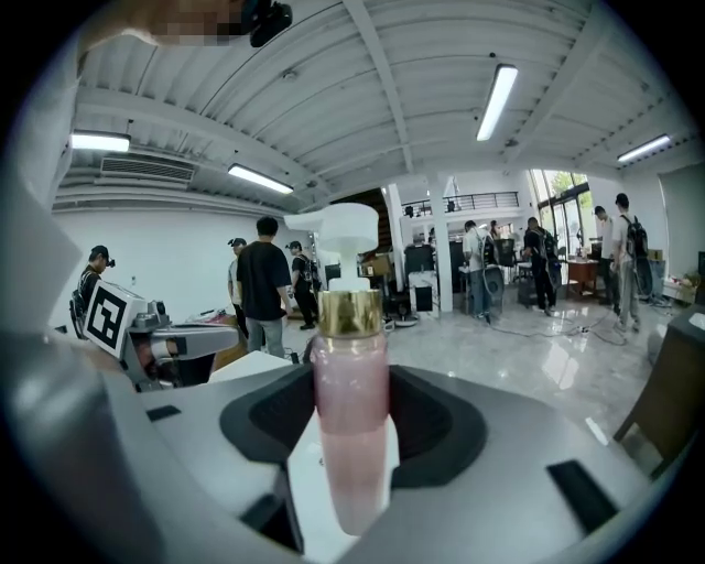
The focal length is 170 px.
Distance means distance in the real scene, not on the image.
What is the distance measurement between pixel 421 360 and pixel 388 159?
126.64 inches

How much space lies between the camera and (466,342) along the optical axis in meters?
1.826

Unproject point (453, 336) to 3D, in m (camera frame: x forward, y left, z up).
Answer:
(2.027, -1.353, -0.753)

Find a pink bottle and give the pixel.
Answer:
(350, 424)

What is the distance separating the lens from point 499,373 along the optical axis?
1158 millimetres

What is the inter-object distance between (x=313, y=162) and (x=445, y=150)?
230.7cm

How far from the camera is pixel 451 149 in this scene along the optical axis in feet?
7.138

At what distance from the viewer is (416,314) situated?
9.029 ft

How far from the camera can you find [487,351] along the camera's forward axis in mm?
1521

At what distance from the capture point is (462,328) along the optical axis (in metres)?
2.177

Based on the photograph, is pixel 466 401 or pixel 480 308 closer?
pixel 466 401

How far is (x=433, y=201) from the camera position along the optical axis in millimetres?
2752

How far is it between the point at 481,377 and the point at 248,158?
12.843ft

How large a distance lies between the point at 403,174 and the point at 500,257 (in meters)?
2.533

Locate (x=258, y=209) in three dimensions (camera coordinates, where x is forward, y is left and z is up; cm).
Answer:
(293.4, 195.6, 146.1)

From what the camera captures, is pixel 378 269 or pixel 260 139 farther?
pixel 378 269

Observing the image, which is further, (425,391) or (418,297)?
(418,297)

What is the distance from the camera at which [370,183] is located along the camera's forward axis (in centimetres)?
302.8
